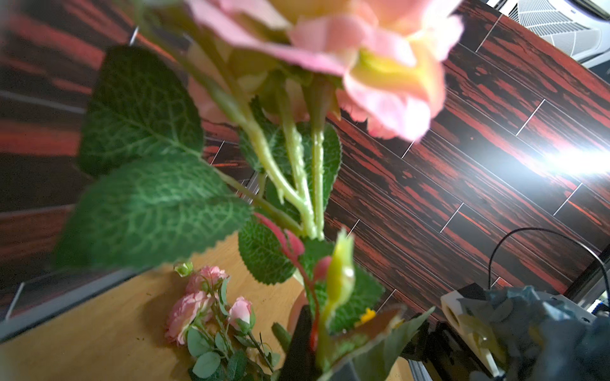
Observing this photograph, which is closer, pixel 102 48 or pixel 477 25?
pixel 102 48

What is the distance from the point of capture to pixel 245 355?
34.9 cm

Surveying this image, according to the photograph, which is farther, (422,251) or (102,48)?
(422,251)

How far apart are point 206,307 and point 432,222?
649 millimetres

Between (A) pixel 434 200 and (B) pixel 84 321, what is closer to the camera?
(B) pixel 84 321

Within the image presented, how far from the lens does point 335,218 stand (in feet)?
2.364

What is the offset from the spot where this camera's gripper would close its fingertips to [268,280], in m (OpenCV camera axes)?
(-0.023, -0.006, 0.018)

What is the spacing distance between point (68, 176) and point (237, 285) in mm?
367

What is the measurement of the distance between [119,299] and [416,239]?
2.397 feet

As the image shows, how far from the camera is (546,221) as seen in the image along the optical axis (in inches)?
24.63

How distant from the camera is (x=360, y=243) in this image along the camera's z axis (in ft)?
2.353

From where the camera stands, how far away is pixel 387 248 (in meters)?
0.706

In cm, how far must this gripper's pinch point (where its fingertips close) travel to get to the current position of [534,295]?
22.9

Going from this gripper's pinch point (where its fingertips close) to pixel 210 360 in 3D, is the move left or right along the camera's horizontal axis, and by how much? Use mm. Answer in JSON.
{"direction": "left", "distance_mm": 35}

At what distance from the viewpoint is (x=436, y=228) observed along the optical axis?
2.214ft

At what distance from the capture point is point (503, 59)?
59.7 centimetres

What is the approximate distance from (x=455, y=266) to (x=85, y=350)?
33.41 inches

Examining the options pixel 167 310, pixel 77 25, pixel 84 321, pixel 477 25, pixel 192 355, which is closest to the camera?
pixel 192 355

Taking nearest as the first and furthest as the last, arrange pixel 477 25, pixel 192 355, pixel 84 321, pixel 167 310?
pixel 192 355
pixel 84 321
pixel 167 310
pixel 477 25

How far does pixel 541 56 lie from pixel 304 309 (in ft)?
2.931

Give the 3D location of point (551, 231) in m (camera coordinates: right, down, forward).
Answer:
(0.705, 0.109, 0.625)

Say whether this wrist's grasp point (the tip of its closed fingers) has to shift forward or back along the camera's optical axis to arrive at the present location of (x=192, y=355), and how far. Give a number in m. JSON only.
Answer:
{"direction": "back", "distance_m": 0.032}

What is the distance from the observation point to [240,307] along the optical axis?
1.307ft

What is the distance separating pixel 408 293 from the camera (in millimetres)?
712

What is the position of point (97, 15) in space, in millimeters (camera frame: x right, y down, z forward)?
(-173, -134, 172)

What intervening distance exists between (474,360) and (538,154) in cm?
64.6

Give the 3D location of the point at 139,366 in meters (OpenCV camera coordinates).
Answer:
(-0.231, 0.219, 0.285)
